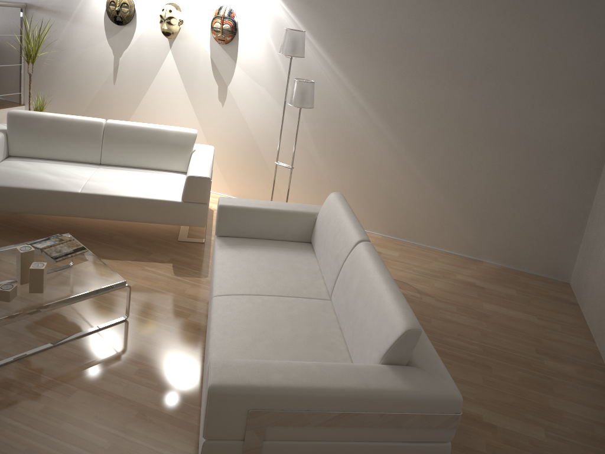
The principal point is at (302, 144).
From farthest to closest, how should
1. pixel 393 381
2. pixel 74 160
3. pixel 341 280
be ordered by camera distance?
pixel 74 160
pixel 341 280
pixel 393 381

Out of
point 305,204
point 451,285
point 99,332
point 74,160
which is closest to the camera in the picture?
point 99,332

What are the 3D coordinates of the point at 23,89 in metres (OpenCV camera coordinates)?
(-2.94, -0.58, 5.46)

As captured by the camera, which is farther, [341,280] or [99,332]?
[99,332]

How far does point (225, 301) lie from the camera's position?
2.51 metres

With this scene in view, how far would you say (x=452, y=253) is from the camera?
444 centimetres

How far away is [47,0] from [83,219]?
2.46 meters

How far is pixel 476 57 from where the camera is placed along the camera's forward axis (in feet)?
13.4

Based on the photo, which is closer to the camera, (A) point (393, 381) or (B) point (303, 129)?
(A) point (393, 381)

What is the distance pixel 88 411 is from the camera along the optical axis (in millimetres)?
2230

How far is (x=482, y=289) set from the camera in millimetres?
3875

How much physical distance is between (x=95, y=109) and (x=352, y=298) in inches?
152

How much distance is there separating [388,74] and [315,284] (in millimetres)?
2141

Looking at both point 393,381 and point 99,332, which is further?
point 99,332

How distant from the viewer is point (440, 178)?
4355 mm

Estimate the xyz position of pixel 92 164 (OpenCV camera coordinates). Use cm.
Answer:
(-168, 16, 414)

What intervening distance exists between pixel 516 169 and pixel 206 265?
254 cm

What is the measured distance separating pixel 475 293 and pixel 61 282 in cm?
278

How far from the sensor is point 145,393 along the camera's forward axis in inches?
93.7

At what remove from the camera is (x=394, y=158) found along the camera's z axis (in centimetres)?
444

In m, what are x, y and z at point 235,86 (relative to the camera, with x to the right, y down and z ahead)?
(-0.62, -0.53, 4.75)

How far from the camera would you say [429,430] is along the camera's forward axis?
1.82 meters

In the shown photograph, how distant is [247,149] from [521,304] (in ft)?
8.58
